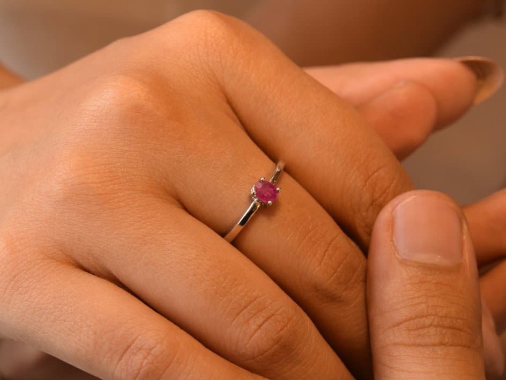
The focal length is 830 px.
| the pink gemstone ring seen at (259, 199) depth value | 0.146 m. |
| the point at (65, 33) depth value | 0.248 m. |
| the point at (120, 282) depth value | 0.146 m. |
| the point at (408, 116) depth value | 0.174 m. |
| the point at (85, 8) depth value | 0.247 m. |
